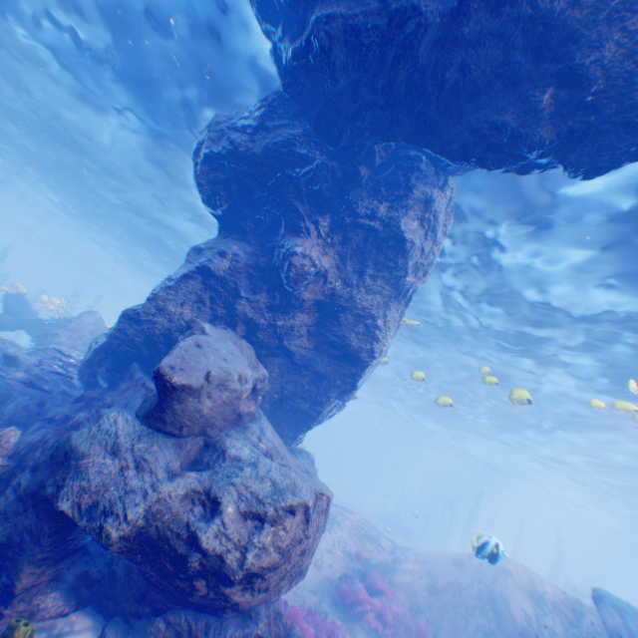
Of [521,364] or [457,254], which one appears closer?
[457,254]

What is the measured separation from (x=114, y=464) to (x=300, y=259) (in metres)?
5.28

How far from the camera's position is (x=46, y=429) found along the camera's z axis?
703 centimetres

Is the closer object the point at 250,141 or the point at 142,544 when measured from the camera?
the point at 142,544

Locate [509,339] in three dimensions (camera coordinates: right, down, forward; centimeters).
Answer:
(973, 104, 1627)

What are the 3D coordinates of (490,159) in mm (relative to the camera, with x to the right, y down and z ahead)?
(3074, -2843, 5703)

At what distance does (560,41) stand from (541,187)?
5566 millimetres

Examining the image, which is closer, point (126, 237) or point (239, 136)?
point (239, 136)

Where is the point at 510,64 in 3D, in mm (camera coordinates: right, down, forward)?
(2921, -3877, 4855)

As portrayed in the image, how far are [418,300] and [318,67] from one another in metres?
12.6

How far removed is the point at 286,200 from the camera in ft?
26.2

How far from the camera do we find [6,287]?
60.4ft

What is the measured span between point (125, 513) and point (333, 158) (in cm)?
771

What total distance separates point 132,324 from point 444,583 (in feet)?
44.5

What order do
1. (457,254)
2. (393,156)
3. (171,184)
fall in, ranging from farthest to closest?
(171,184)
(457,254)
(393,156)

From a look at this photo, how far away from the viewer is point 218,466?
5.31 meters

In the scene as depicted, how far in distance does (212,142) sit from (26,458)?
7.21 metres

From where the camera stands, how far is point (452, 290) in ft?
48.6

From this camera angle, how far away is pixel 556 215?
951 cm

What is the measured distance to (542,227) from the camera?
10039mm

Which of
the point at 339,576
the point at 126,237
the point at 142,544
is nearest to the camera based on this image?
the point at 142,544

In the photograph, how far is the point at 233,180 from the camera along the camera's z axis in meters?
7.72

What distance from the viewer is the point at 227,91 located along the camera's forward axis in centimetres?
1062
